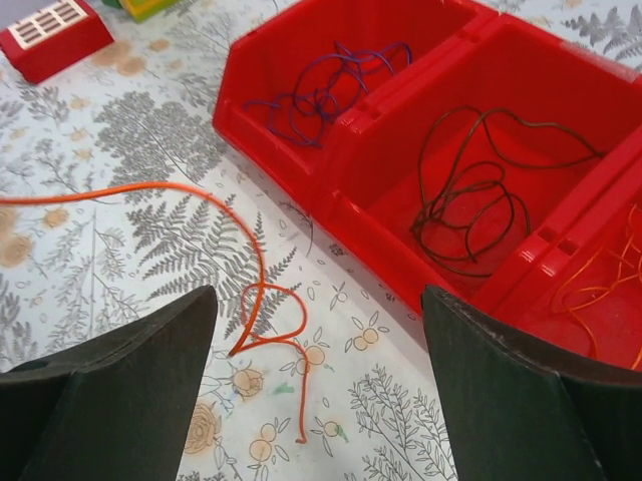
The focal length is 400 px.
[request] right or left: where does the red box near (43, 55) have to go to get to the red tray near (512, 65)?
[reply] right
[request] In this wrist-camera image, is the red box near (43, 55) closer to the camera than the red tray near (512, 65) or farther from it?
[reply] farther
